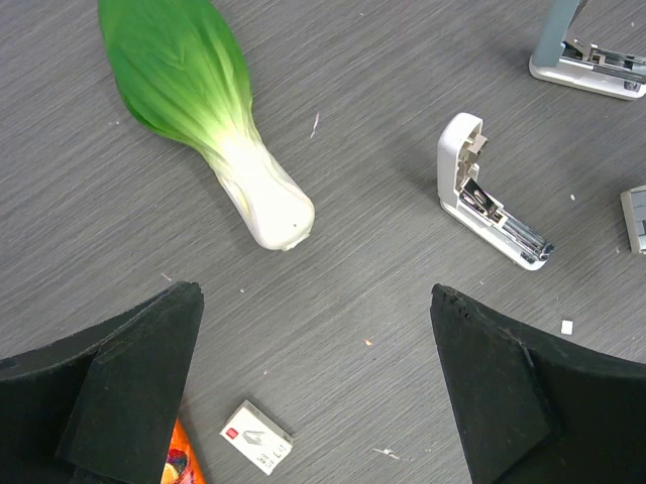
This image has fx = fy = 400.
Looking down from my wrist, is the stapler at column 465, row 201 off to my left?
No.
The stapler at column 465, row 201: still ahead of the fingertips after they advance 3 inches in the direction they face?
Yes.
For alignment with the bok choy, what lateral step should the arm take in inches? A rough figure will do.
4 left
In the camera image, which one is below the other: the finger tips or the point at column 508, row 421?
The point at column 508, row 421.
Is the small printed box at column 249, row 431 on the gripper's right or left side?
left
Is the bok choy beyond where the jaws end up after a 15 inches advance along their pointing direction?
No.
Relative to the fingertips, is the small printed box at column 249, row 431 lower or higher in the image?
Lower.
